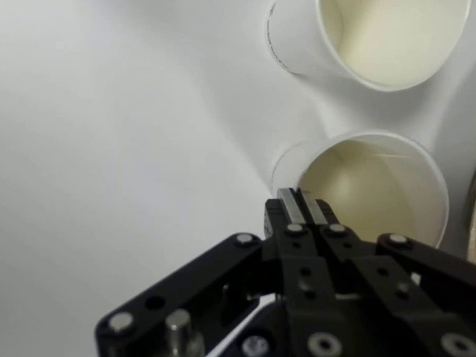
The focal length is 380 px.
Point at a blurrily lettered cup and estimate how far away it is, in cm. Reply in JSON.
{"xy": [356, 34], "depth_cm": 24.2}
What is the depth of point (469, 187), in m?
0.316
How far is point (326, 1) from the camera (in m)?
0.250
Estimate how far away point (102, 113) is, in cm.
22.7
